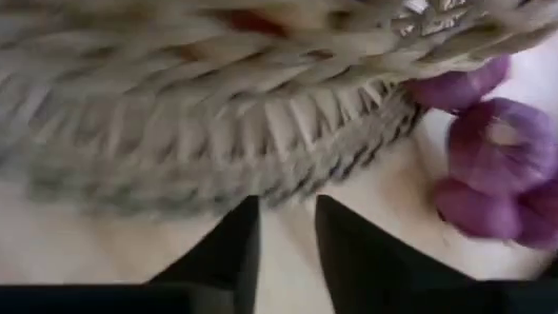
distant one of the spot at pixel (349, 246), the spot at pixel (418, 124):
The spot at pixel (418, 124)
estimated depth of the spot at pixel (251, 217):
8.7 cm
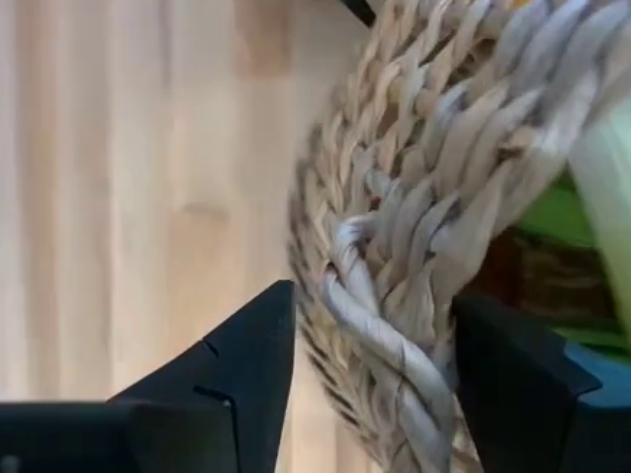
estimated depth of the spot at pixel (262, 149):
32.7 cm
